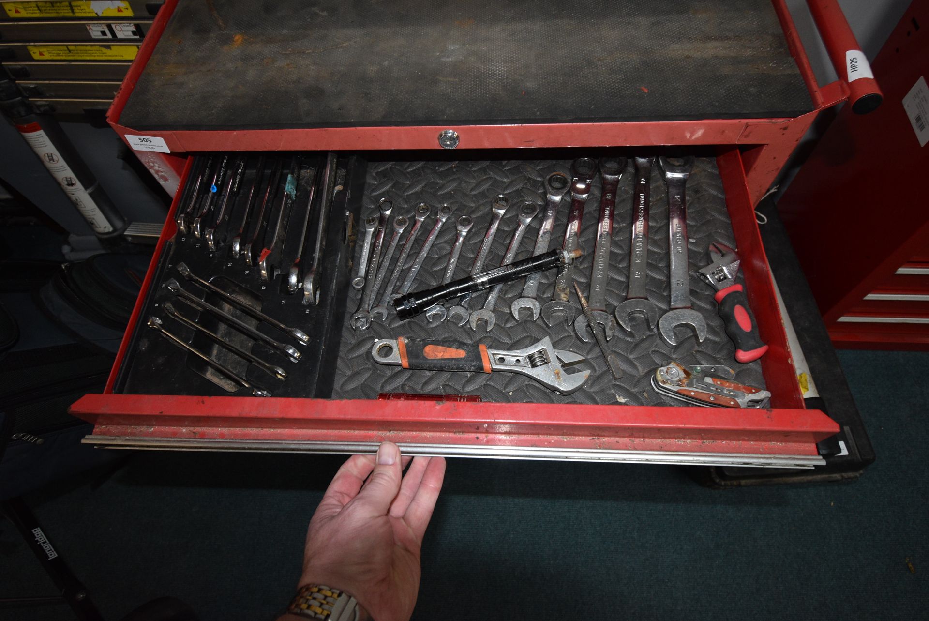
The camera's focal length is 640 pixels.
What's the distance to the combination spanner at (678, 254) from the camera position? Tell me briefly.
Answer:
62.5 centimeters or so.
